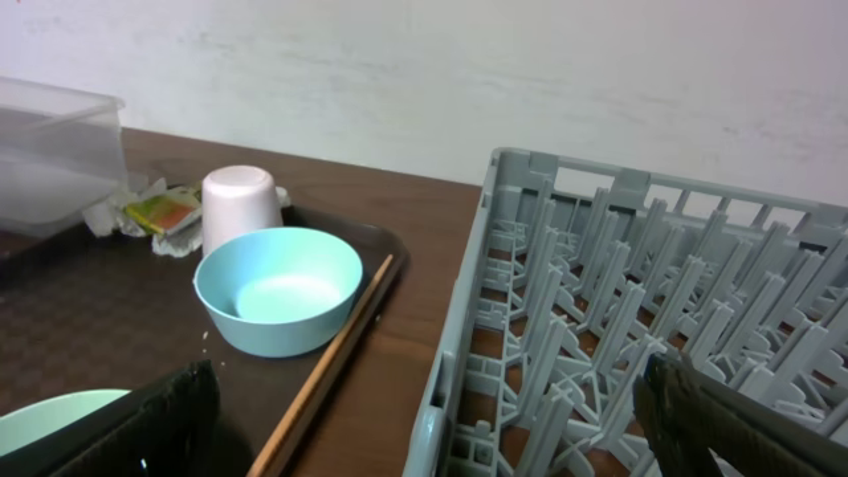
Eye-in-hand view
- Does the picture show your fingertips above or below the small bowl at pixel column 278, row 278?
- Below.
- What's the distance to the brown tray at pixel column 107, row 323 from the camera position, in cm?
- 31.3 cm.
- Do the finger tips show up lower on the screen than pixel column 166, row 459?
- No.
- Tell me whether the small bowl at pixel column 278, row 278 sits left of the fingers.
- Yes.
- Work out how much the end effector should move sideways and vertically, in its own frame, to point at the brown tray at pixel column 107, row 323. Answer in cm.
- 23.1 cm to the left; 11.8 cm down.
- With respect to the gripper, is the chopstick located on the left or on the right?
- Left.
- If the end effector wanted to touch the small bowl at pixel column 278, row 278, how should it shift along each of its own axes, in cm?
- 12.4 cm to the left; 11.6 cm down; 25.0 cm forward.
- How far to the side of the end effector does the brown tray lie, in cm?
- 23.1 cm to the left.
